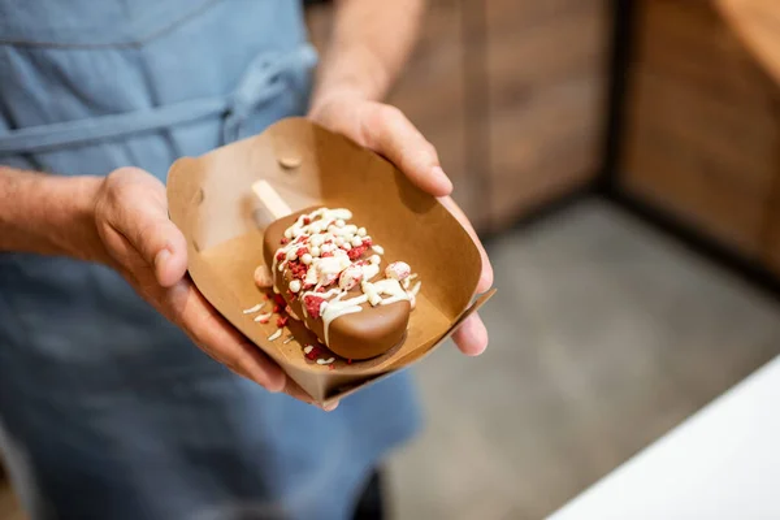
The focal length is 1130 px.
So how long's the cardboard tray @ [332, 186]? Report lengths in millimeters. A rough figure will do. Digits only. 165
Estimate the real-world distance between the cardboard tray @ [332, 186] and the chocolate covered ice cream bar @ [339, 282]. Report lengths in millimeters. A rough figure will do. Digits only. 73
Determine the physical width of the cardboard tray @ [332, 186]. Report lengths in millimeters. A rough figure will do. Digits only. 112
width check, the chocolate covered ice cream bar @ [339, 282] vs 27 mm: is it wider yes
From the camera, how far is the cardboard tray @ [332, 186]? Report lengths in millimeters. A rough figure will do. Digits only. 582
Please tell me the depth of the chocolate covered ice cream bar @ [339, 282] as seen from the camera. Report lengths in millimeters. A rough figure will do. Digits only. 527
